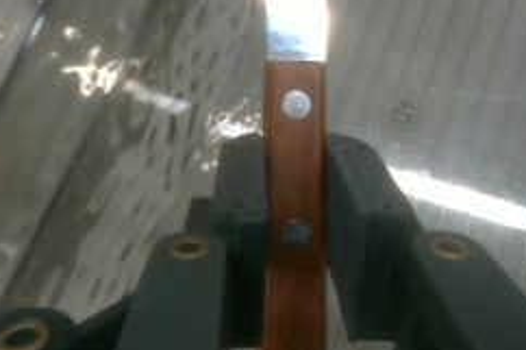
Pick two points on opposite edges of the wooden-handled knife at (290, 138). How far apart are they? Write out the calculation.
Actual span ~ 1.1 cm
Edge pixels: (265, 138), (321, 139)
Span in the image = sqrt((321 - 265)**2 + (139 - 138)**2) = 56 px
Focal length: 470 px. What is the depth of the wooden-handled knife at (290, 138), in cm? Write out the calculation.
Depth = focal length * actual span / span in the image = 470 * 1.1 / 56 = 9.2 cm
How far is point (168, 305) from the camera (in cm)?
5.9
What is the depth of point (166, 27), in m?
0.206
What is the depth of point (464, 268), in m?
0.064
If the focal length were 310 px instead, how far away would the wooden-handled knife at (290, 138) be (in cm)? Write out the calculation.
Depth = focal length * actual span / span in the image = 310 * 1.1 / 56 = 6.1 cm
